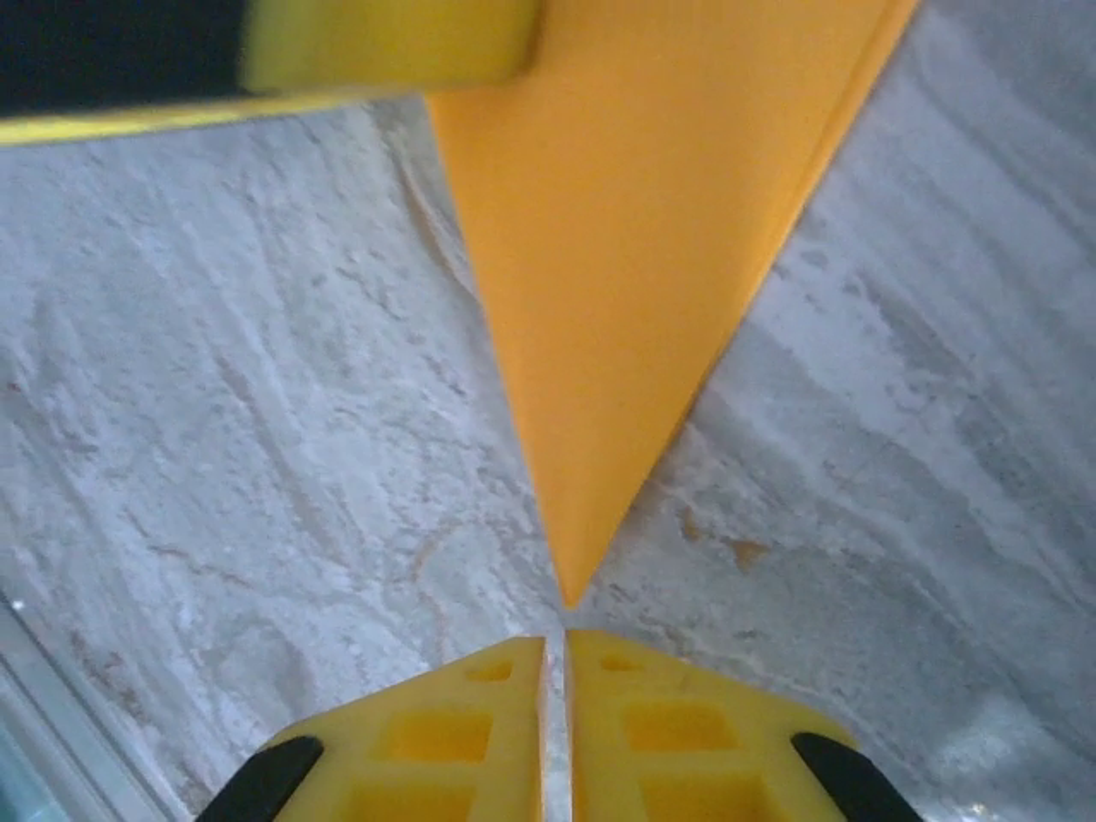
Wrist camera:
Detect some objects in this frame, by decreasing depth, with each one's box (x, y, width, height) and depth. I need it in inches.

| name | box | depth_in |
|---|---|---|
| orange folded paper | [430, 0, 486, 606] | 3.2 |
| yellow and black object | [0, 0, 539, 146] | 2.0 |

